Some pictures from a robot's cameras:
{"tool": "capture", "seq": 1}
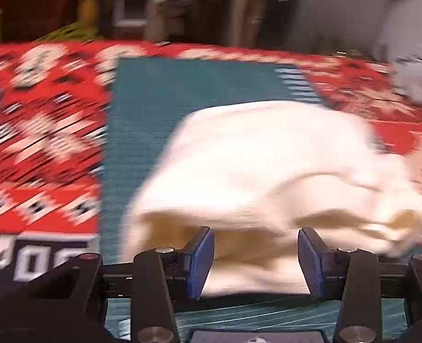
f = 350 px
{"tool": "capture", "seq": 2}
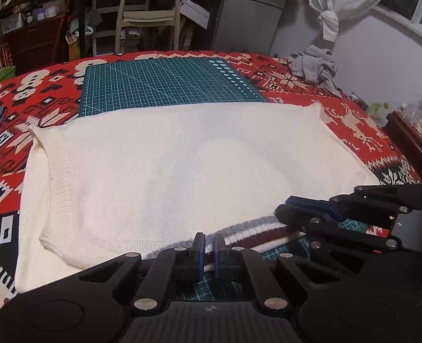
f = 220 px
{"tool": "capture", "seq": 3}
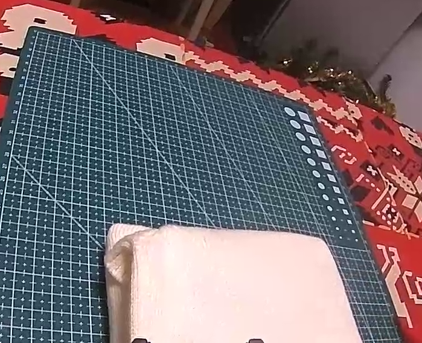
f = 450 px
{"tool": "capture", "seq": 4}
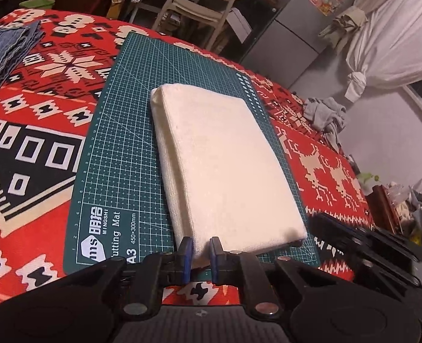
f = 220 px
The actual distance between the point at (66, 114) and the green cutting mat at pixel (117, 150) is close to 8 cm.
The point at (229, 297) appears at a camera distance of 18 cm.
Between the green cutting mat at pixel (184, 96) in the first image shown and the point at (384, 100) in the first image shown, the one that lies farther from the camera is the point at (384, 100) in the first image shown.
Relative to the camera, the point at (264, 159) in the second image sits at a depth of 24 cm.
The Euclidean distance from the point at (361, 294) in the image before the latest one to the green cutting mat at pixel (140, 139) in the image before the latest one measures 20 cm.
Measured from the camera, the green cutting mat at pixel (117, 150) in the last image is 21 cm away.
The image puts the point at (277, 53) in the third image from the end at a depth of 163 cm.
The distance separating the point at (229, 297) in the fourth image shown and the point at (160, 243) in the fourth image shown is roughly 8 cm.
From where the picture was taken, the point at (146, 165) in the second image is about 20 cm away.
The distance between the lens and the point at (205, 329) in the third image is 19 cm.
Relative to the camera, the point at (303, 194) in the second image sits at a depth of 22 cm.
